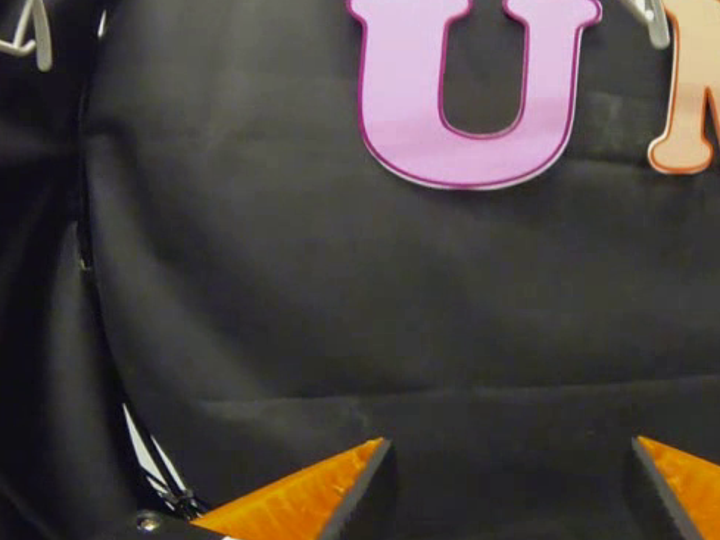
viewer distance to pixel (445, 392)	60 centimeters.
distance camera to pixel (309, 289)	57 centimeters.
pixel (580, 5) depth value	44 centimeters.
pixel (330, 187) z distance from camera	54 centimeters.
